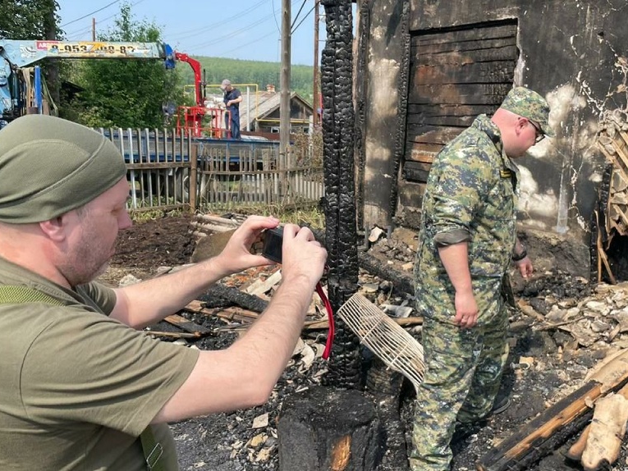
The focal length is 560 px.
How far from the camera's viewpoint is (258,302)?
559cm

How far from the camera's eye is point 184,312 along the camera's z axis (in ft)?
18.4

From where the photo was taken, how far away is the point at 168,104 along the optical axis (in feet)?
67.2

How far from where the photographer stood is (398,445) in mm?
3304

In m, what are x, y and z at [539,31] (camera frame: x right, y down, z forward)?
(2.36, -2.14, 5.72)

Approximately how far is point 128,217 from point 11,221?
27cm

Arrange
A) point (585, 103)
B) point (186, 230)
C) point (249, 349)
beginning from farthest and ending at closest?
point (186, 230), point (585, 103), point (249, 349)

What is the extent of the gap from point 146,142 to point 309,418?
911 cm

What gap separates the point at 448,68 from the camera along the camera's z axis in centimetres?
681

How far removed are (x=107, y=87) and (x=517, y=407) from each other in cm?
1833

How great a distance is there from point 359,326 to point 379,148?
192 inches

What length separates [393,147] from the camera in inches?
305

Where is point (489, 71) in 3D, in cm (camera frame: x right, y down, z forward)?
(201, -188, 630)

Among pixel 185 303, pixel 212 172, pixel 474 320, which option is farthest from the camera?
pixel 212 172

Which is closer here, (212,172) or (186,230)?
(186,230)

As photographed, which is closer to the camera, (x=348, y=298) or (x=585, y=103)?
(x=348, y=298)

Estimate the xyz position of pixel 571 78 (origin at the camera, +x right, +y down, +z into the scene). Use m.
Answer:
(2.58, -1.57, 5.46)

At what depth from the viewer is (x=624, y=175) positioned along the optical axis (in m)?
5.08

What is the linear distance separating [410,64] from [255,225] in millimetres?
6158

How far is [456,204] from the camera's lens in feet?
9.49

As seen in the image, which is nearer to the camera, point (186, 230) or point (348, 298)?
point (348, 298)

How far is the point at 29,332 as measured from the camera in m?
1.12

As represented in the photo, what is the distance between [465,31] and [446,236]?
4569 millimetres
